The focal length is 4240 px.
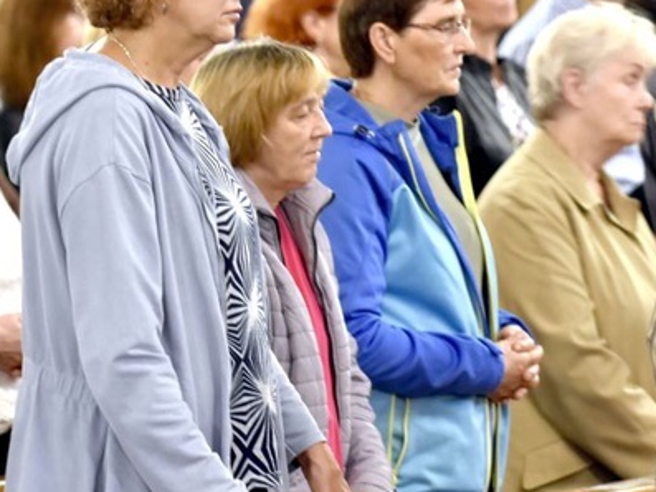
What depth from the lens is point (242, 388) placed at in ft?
19.2

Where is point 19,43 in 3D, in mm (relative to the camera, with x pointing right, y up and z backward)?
(-766, 502, -10524)

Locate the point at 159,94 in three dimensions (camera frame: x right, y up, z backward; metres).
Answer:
(-0.23, 0.20, -5.74)

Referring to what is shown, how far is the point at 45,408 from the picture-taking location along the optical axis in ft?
18.4

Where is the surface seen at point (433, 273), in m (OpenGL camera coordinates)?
(0.18, -0.05, -7.41)

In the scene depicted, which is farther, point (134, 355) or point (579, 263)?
point (579, 263)

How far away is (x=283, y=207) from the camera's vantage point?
6.92 m

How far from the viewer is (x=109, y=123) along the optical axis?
551cm

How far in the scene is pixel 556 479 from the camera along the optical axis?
8.26 meters

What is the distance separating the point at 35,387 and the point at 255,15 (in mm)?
3419

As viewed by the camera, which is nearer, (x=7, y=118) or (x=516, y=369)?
(x=516, y=369)

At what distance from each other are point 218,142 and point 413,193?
1.52 metres

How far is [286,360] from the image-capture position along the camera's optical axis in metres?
6.62

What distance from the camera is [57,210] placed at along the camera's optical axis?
5.60 m

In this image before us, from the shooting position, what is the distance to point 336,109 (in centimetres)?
753

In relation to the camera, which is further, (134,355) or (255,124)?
(255,124)

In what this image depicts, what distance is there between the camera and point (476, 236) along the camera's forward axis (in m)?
7.77

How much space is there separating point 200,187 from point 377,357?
1.45m

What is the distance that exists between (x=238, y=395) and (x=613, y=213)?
2.77m

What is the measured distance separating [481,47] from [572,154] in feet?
4.58

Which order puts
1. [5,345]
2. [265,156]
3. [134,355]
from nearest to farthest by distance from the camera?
1. [134,355]
2. [265,156]
3. [5,345]

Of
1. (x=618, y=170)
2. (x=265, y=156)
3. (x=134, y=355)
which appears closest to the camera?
(x=134, y=355)

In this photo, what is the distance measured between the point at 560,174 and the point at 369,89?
2.42 feet
